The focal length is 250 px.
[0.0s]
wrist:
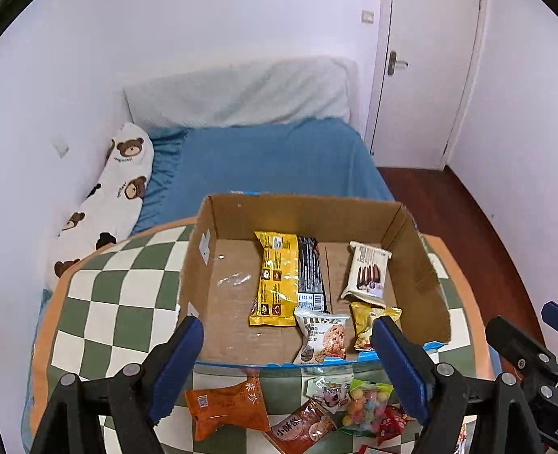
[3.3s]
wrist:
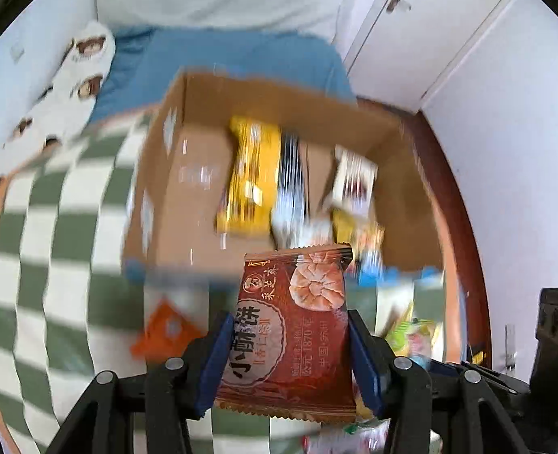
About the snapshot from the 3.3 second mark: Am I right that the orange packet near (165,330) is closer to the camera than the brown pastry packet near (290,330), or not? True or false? false
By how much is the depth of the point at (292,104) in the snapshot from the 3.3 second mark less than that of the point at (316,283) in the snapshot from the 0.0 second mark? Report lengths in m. 0.055
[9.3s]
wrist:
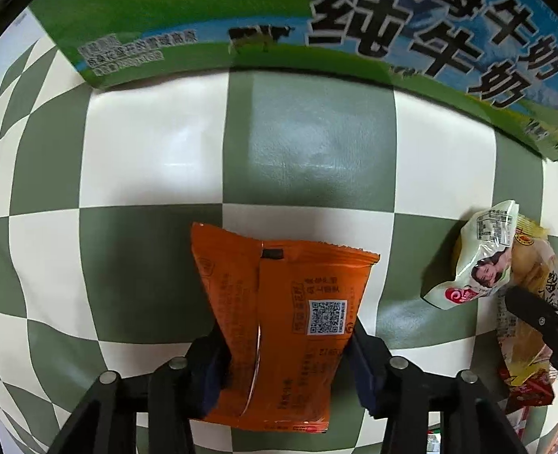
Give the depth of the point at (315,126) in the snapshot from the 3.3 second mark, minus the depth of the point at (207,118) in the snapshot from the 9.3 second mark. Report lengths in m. 0.258
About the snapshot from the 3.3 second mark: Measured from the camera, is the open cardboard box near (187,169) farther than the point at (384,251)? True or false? false
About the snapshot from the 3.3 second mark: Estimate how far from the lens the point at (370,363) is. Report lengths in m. 0.072
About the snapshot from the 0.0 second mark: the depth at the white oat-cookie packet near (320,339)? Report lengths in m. 0.304
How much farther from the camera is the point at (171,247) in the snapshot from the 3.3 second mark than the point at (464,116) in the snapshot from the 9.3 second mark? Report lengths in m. 0.164
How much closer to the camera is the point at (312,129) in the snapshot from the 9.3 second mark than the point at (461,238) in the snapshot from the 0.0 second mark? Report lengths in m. 1.359
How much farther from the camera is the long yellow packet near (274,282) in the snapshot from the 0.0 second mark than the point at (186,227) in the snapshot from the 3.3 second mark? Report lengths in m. 0.080
